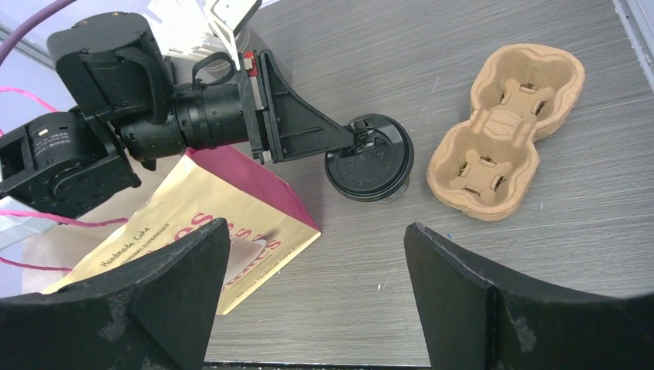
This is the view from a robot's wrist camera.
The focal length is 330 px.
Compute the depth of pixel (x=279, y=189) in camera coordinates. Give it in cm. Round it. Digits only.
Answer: 47
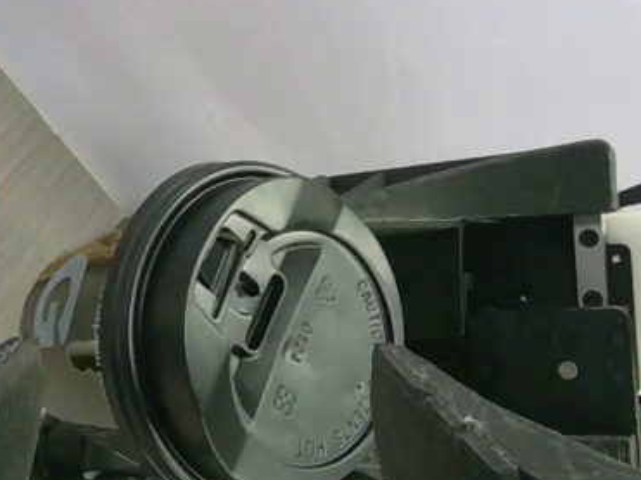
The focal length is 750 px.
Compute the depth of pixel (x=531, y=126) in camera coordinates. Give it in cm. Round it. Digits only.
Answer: 69
